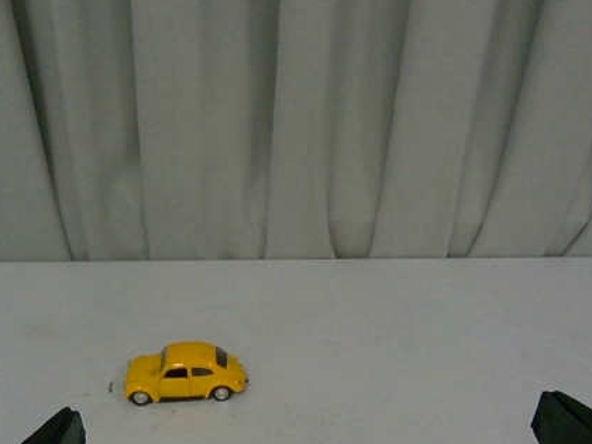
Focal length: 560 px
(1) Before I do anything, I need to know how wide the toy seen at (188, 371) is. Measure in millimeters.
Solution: About 46 millimeters
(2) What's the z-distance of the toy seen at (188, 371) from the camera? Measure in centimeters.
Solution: About 44.7 centimeters
